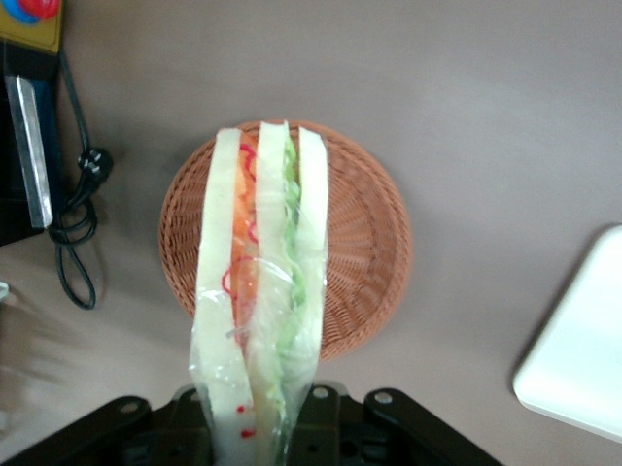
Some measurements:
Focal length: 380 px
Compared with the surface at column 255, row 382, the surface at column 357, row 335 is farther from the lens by 34.5cm.
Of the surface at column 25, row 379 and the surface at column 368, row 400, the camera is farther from the surface at column 25, row 379.
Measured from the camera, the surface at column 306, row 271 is 12.7cm away.
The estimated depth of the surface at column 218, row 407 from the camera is 10.6cm.
